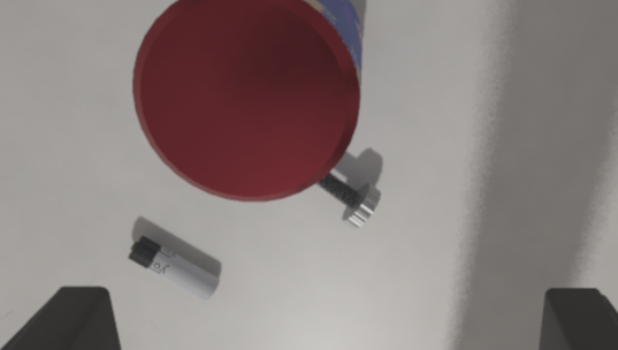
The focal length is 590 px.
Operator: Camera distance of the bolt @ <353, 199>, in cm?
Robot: The depth is 30 cm.
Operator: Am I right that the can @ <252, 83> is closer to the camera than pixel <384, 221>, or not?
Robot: Yes
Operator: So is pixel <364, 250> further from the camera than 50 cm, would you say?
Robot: No
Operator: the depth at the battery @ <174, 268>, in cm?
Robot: It's 33 cm away.
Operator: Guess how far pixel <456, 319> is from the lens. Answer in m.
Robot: Estimated at 0.34 m.
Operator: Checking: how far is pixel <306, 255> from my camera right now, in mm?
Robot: 335 mm from the camera.
